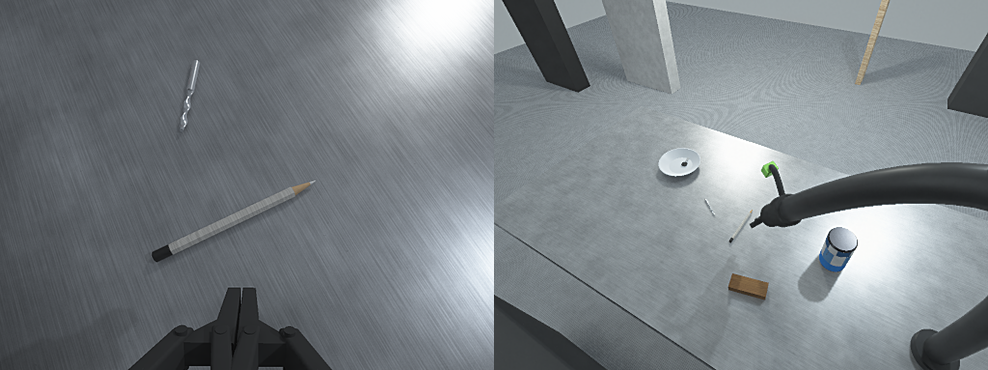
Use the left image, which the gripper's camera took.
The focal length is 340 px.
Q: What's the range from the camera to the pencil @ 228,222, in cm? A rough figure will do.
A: Around 26 centimeters.
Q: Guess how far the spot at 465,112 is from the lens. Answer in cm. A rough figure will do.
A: Around 29 centimeters.
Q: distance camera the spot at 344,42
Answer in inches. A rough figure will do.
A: Around 13 inches.
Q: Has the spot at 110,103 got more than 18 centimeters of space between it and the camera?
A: Yep.
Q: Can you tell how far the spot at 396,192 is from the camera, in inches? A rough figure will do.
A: Around 11 inches.
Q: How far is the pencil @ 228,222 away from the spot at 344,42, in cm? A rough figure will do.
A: Around 21 centimeters.
